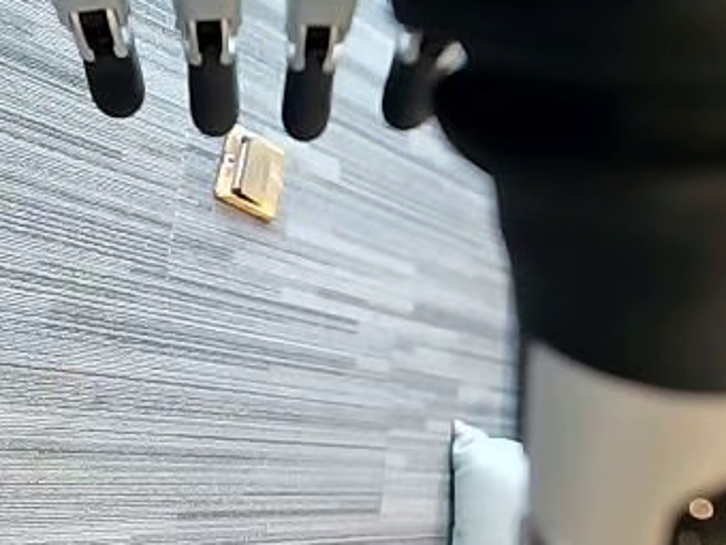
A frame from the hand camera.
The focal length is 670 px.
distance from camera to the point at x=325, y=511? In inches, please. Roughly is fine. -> 39
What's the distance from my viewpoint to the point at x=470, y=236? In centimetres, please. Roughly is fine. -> 131
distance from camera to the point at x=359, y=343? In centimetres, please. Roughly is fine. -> 105
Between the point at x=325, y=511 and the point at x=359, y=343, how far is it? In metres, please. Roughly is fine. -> 0.25
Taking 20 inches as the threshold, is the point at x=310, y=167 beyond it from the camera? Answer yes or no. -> Yes.
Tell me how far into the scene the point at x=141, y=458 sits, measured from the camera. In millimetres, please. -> 765
